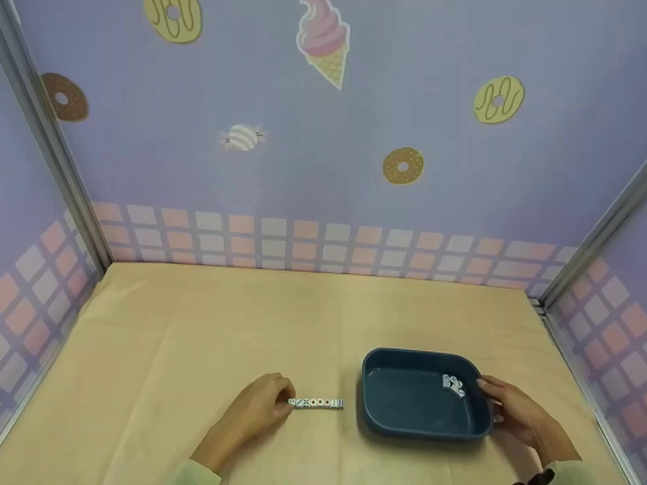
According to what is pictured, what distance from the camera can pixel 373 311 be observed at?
878 mm

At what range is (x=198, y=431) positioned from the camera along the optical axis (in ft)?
2.09

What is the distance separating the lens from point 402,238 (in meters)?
0.88

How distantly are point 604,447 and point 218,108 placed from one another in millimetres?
1031

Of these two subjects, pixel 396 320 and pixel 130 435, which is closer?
pixel 130 435

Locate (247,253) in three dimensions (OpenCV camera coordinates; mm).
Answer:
(-197, 30, 923)

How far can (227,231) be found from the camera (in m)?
0.87

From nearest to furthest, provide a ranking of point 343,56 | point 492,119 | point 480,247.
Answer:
1. point 343,56
2. point 492,119
3. point 480,247

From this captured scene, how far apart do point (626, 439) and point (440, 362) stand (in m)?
0.42

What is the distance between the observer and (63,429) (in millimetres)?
623

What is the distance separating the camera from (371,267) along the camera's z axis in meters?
0.94

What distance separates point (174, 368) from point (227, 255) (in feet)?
1.00

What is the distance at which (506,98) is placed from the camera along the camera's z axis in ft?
2.16

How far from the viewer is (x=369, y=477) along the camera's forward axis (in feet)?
1.98

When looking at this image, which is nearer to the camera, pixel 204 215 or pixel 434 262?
pixel 204 215

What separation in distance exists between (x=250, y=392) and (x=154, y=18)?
2.106 ft

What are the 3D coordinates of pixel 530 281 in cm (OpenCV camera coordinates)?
(57.7, 11.0, 97.1)

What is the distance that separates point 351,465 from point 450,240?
1.802 ft

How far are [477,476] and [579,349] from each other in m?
0.49

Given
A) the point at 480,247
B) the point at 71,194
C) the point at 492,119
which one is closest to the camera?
the point at 492,119

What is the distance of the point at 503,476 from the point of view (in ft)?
2.06

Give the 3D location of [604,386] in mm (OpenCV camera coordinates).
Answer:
(650, 333, 797)
